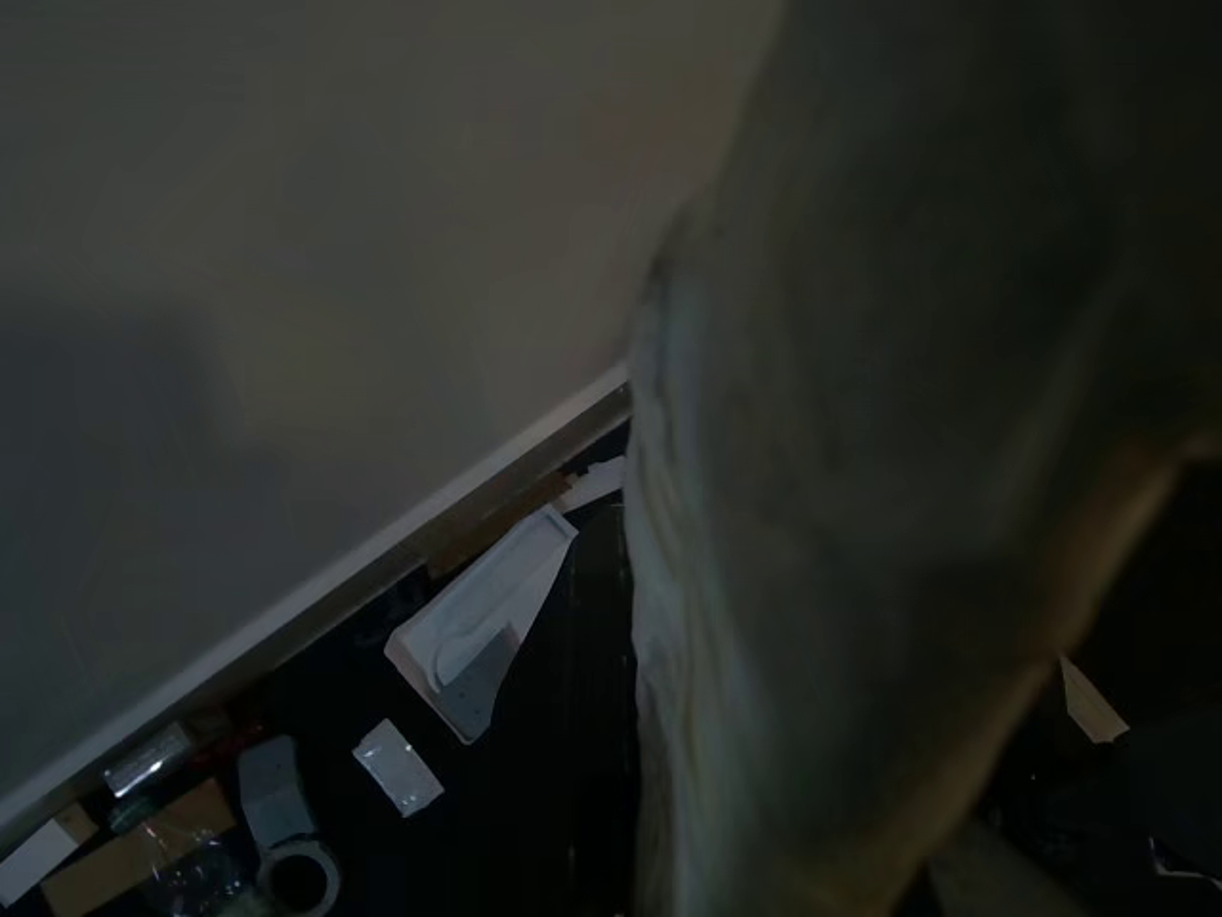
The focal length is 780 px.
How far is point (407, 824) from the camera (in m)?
0.583
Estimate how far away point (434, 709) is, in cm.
60.5
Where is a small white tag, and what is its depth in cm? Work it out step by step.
Position in the image: (398, 767)
Opposite edges: (369, 734), (427, 805)
Apparent span = √((427 - 369)² + (805 - 734)²) = 92 px
True span ≈ 7.1 cm
Depth = focal length · true span / apparent span = 780 · 7.1 / 92 = 60.2 cm
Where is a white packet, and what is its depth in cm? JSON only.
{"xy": [478, 619], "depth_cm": 61.9}
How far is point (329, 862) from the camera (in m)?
0.561
